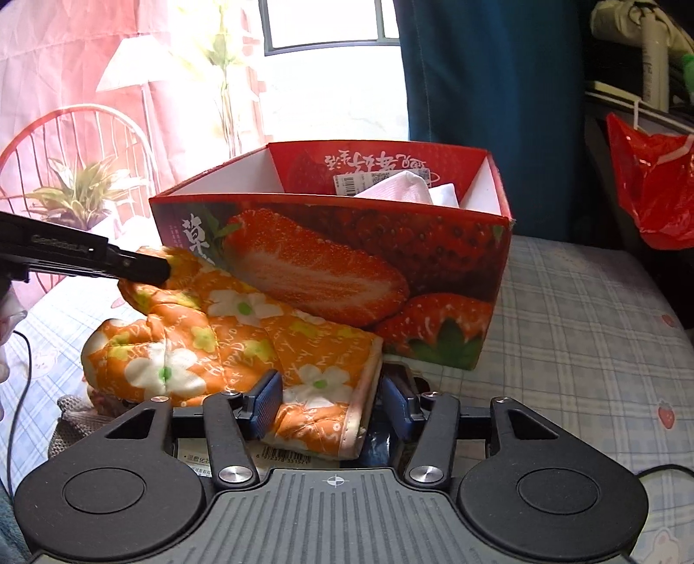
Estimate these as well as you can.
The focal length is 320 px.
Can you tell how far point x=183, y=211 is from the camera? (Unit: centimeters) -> Around 25.2 centimeters.
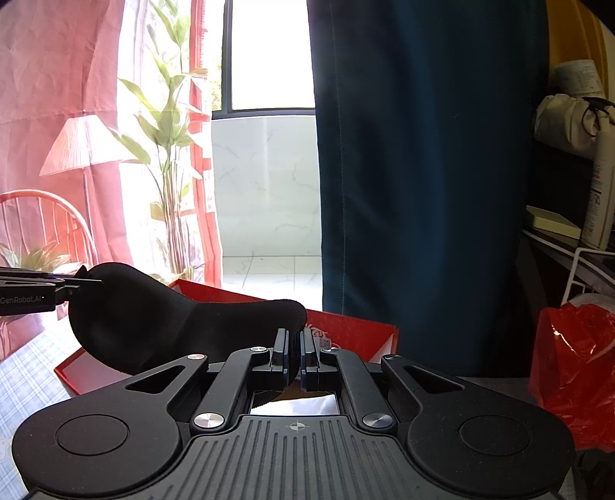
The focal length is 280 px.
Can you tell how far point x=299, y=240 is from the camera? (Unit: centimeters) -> Around 205.7 centimeters.
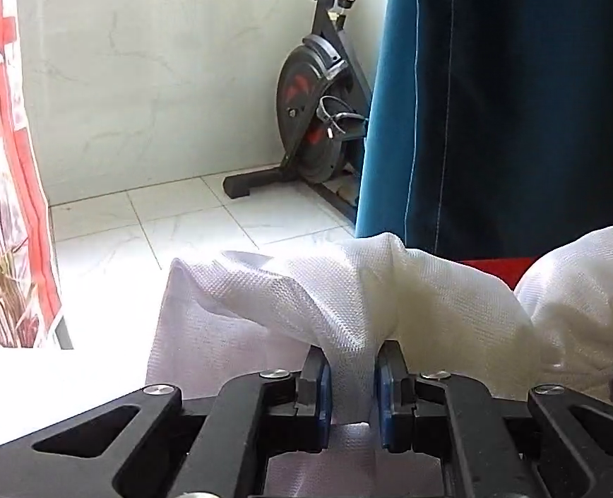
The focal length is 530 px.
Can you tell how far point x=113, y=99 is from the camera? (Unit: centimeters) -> Around 176.3 centimeters.
